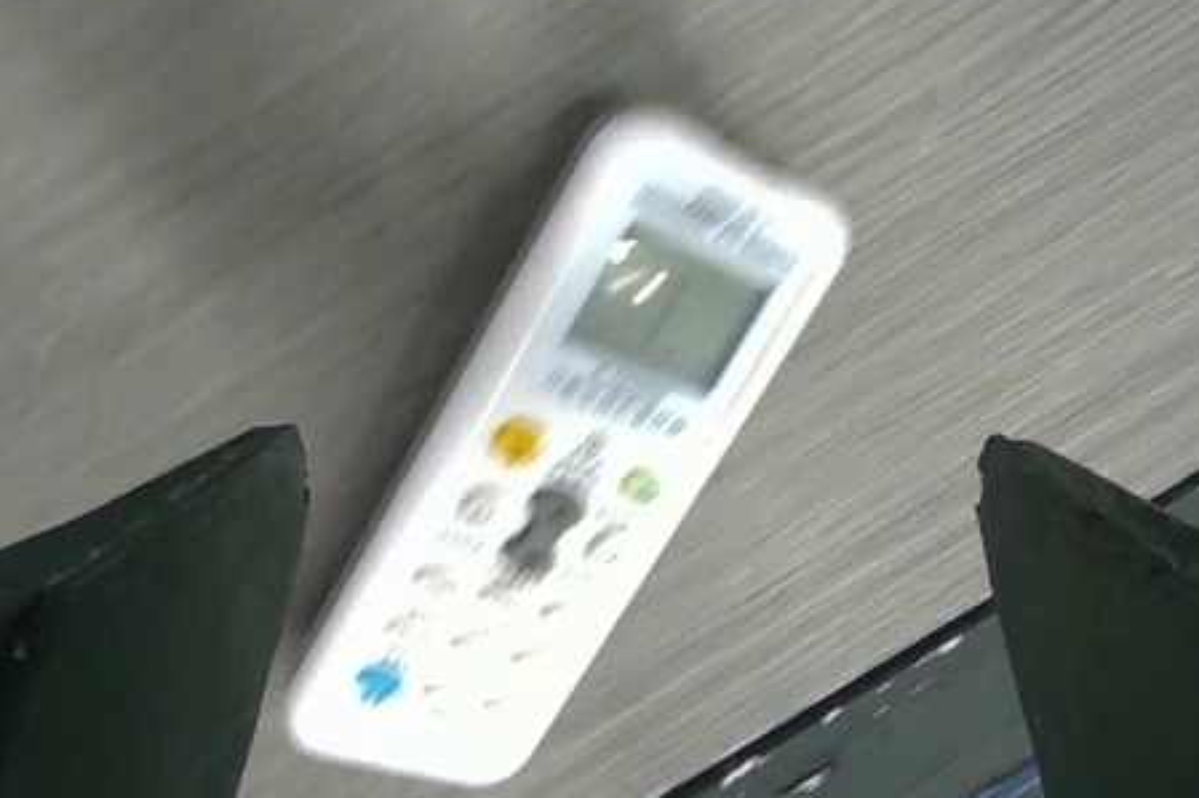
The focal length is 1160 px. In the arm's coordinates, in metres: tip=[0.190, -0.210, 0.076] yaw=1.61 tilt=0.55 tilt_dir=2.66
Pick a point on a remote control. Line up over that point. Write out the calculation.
Remote control: at (679, 260)
Where the gripper would land: (561, 322)
Error right in the picture: about 0.020 m
Error up in the picture: about 0.008 m
Picture right, in the arm's axes = (cos(yaw), sin(yaw)) = (cos(1.61), sin(1.61)) = (-0.039, 0.999)
Picture up, in the arm's axes = (-sin(yaw), cos(yaw)) = (-0.999, -0.039)
Move = error right * picture right + error up * picture up = 0.020 * (-0.039, 0.999) + 0.008 * (-0.999, -0.039) = (-0.009, 0.020) m
New position = tip + move = (0.190, -0.210) + (-0.009, 0.020) = (0.181, -0.190) m
Distance to move = sqrt((-0.009)^2 + 0.020^2) = 0.022 m
Lined up already (within 0.02 m)? 0.022 >= 0.02, so no
